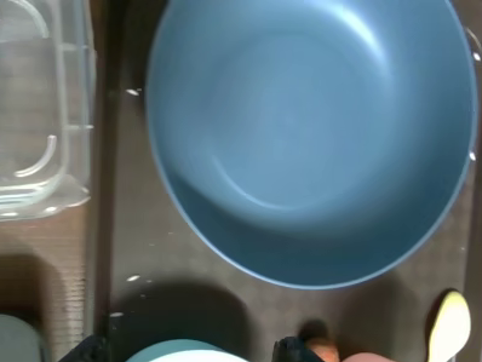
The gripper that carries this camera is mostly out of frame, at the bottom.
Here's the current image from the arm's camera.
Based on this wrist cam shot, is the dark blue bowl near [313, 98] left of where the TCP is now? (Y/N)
N
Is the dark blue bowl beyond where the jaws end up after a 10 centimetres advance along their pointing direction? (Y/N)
Y
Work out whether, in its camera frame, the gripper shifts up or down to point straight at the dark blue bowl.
up
